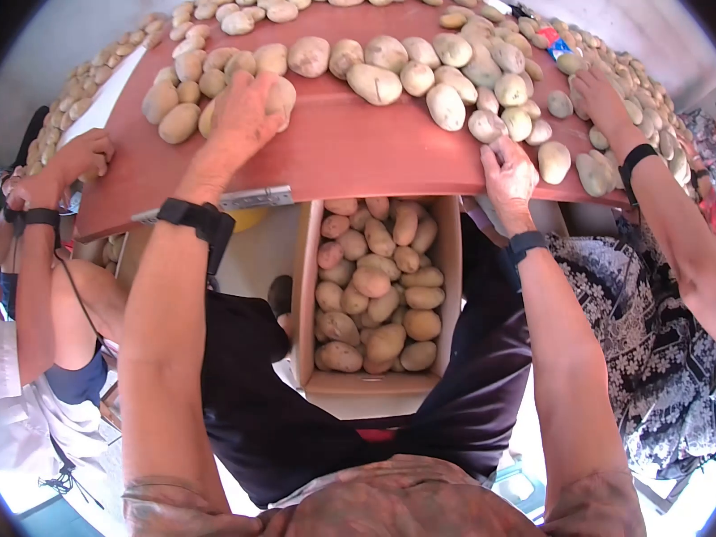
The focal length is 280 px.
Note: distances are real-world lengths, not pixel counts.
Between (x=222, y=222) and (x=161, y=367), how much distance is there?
0.160 metres

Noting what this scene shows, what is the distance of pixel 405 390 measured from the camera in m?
0.484

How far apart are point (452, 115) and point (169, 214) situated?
35.5 cm

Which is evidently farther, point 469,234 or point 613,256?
point 469,234

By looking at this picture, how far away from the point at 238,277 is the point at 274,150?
46.3cm

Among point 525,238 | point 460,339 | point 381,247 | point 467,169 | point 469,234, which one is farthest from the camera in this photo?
point 469,234

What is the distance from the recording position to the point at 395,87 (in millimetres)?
319

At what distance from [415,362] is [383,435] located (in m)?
0.170

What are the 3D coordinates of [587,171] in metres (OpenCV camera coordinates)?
(0.402, -0.175, 0.334)

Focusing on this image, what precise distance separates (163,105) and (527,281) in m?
0.543

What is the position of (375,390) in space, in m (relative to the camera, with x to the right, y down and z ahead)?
(0.032, 0.229, 0.484)

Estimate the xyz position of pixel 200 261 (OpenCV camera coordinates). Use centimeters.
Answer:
(-14.3, -0.8, 22.1)

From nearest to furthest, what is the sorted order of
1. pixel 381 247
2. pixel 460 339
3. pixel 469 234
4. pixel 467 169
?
pixel 467 169 → pixel 460 339 → pixel 381 247 → pixel 469 234

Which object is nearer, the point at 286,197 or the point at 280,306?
the point at 286,197

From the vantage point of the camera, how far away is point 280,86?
0.940 feet

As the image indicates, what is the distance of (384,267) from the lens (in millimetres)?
540

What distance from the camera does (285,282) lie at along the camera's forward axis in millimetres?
647

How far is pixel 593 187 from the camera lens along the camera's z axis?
0.322 meters

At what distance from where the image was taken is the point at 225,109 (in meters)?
0.228

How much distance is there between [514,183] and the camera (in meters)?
0.306

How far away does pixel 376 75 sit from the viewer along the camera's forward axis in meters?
0.304

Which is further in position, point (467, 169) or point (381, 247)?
point (381, 247)

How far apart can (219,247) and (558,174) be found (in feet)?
1.538
